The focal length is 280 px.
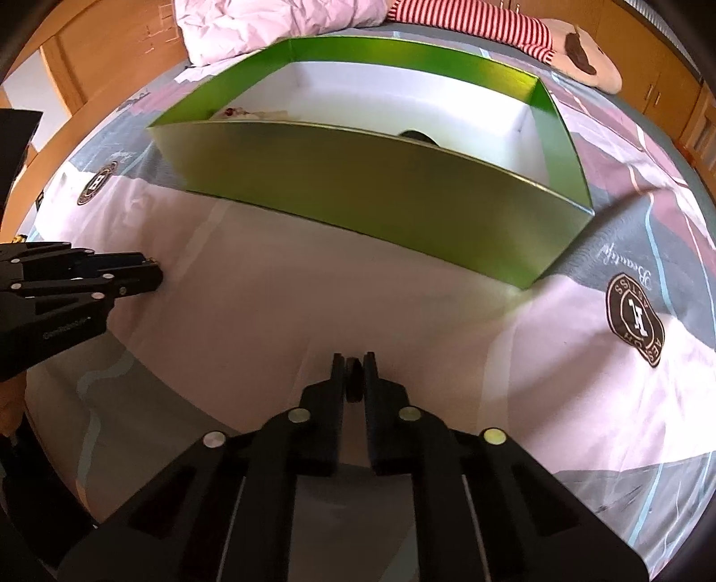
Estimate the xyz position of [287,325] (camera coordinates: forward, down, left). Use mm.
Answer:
(142, 18, 35)

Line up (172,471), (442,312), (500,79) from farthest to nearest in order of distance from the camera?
(500,79), (442,312), (172,471)

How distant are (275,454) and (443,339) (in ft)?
0.333

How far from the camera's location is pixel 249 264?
6.30 inches

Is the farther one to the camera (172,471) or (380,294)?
(380,294)

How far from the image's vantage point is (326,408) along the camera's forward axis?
0.273 ft

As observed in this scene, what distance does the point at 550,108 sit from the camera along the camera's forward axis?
0.131 meters

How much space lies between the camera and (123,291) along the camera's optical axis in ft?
0.408

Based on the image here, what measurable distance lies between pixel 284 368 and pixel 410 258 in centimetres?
9.2

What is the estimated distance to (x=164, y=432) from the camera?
0.381 ft

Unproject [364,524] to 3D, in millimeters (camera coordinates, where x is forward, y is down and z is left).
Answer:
(96, 110, -5)

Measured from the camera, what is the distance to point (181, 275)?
16.0 centimetres

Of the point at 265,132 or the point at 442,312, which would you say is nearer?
the point at 265,132

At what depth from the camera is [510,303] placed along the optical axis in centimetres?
14.1

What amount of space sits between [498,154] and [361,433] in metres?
0.244

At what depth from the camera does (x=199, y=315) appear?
0.147m

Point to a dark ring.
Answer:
[354,378]

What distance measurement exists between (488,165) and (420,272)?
0.075m
